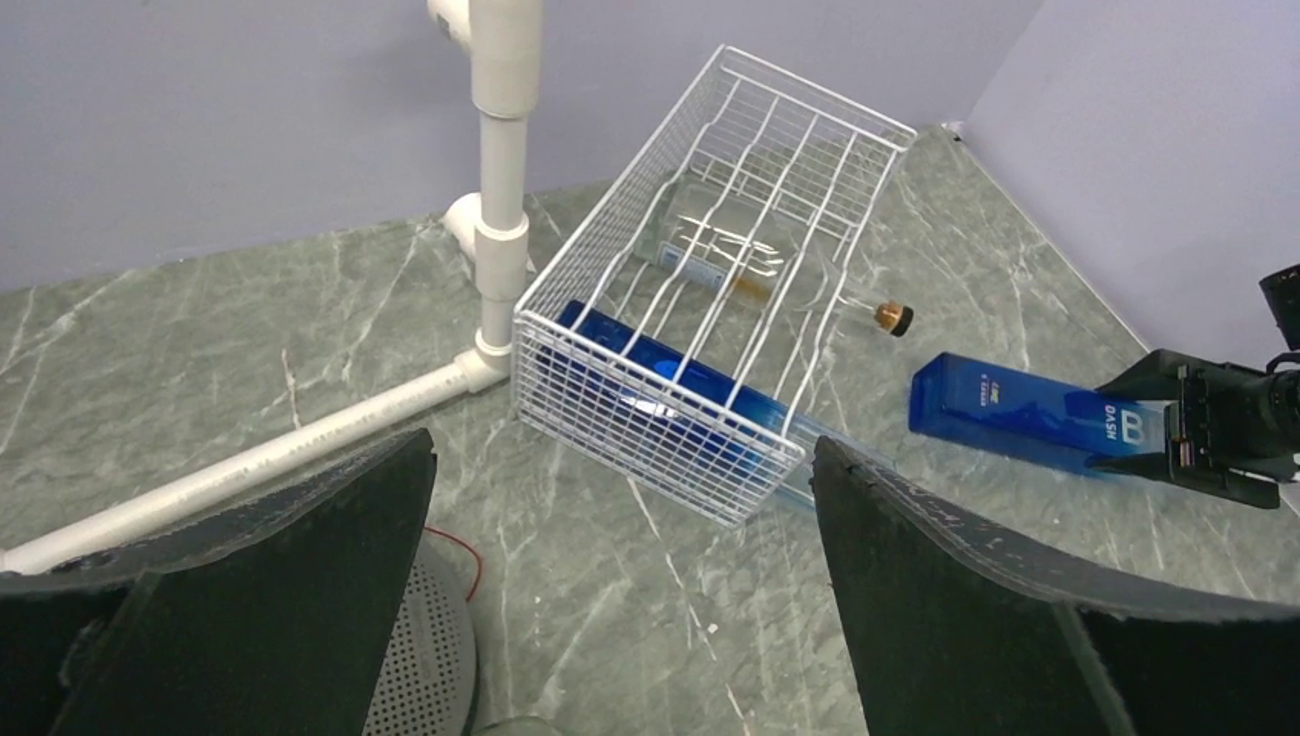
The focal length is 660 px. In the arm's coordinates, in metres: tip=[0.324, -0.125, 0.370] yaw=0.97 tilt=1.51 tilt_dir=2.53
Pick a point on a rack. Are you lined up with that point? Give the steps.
Rack: at (666, 417)
Where the gripper would land, going straight down: (543, 704)
Error right in the picture ≈ 0.060 m
Error up in the picture ≈ 0.157 m
Picture right, in the arm's axes = (cos(yaw), sin(yaw)) = (cos(0.97), sin(0.97)) = (0.565, 0.825)
Picture up, in the arm's axes = (-sin(yaw), cos(yaw)) = (-0.825, 0.565)
Move = error right × picture right + error up × picture up = 0.060 × (0.565, 0.825) + 0.157 × (-0.825, 0.565) = (-0.096, 0.138) m
New position = tip + move = (0.324, -0.125) + (-0.096, 0.138) = (0.228, 0.013) m
Distance to move = √((-0.096)² + 0.138²) = 0.168 m
Lined up (within 0.02 m)? 0.168 ≥ 0.02, so no
